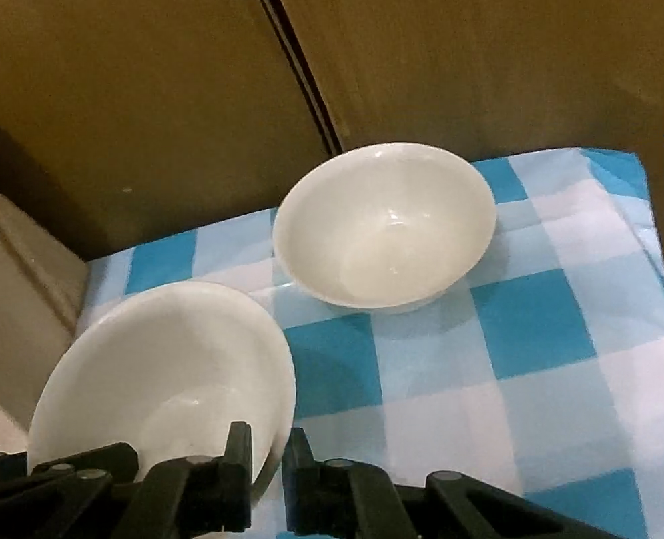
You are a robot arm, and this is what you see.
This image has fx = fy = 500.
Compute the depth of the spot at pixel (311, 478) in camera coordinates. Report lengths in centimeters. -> 9.8 centimeters.
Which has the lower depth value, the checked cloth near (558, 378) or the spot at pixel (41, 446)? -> The spot at pixel (41, 446).
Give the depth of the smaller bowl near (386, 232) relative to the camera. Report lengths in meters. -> 0.297 meters.
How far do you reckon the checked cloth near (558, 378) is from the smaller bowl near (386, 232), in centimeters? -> 13.3 centimeters.
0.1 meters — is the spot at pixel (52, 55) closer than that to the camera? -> Nope.
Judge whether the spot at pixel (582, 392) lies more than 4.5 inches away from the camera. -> Yep.
